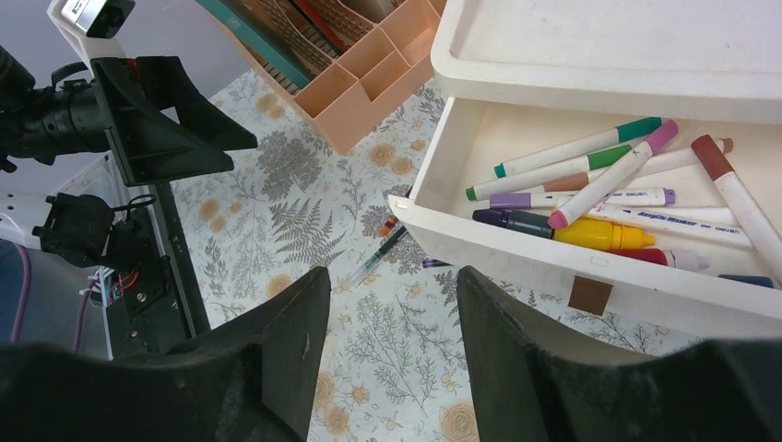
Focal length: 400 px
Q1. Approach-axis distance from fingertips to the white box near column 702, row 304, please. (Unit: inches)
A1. 0.5 in

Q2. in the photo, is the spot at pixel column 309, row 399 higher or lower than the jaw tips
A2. lower

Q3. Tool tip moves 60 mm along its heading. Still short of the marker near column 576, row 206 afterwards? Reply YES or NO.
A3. YES

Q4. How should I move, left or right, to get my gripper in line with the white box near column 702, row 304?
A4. right

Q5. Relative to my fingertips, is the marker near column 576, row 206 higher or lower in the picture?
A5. higher

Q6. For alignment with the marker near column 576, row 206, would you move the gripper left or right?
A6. right

